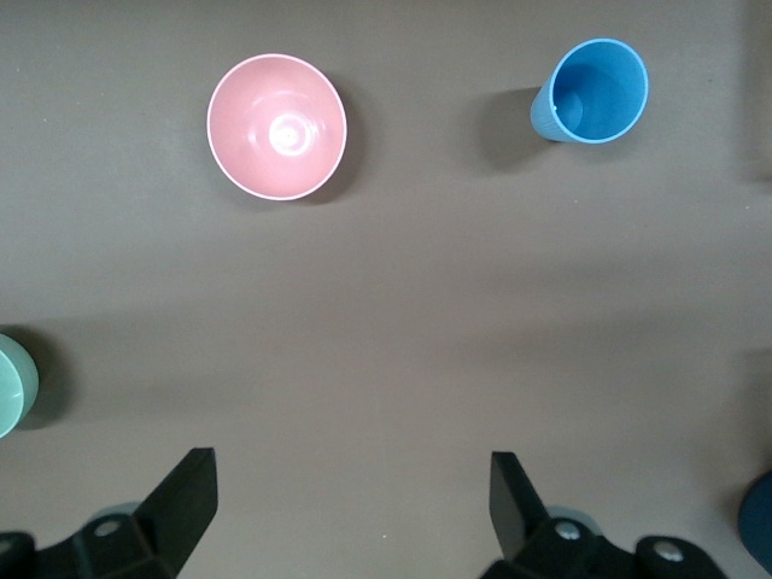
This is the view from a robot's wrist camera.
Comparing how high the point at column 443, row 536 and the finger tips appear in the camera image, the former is lower.
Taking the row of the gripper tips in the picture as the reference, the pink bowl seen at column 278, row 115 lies above it.
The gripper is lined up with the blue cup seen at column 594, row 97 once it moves 0.219 metres to the right and 0.218 metres up.
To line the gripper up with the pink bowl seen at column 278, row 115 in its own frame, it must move 0.204 metres up.
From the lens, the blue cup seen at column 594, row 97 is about 0.463 metres away.
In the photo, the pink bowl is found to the left of the gripper.
